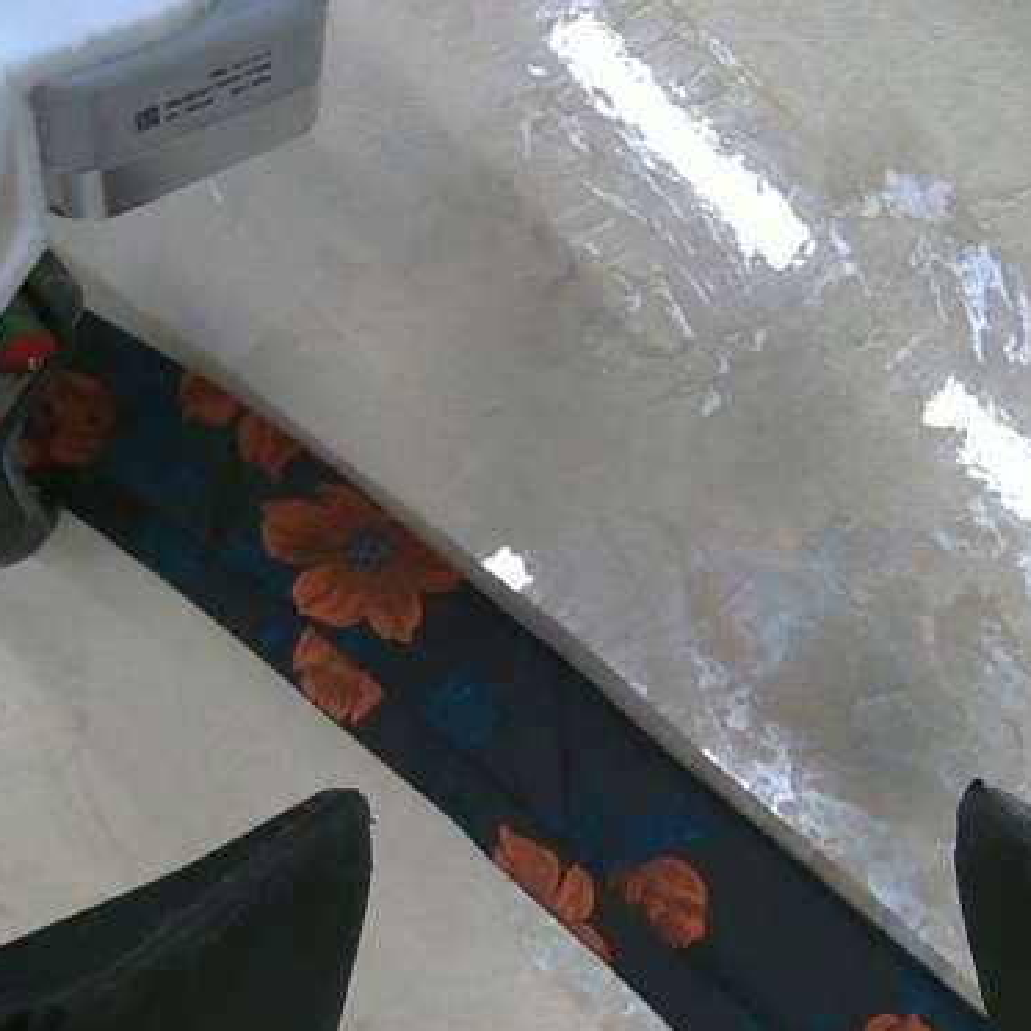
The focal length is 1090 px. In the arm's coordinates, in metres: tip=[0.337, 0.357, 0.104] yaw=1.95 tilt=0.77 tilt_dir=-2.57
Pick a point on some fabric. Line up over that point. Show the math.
Fabric: at (797, 999)
Where the gripper would land: (737, 712)
Gap right in the picture ≈ 0.015 m
Gap up in the picture ≈ -0.061 m
Picture right, in the arm's axes = (cos(yaw), sin(yaw)) = (cos(1.95), sin(1.95)) = (-0.370, 0.929)
Picture up, in the arm's axes = (-sin(yaw), cos(yaw)) = (-0.929, -0.370)
Move = gap right · picture right + gap up · picture up = 0.015 · (-0.370, 0.929) + (-0.061) · (-0.929, -0.370) = (0.051, 0.037) m
Goal = tip + move = (0.337, 0.357) + (0.051, 0.037) = (0.388, 0.394) m
Length of the move = √(0.051² + 0.037²) = 0.063 m
Lined up to begin with (within 0.02 m)? 0.063 ≥ 0.02, so no
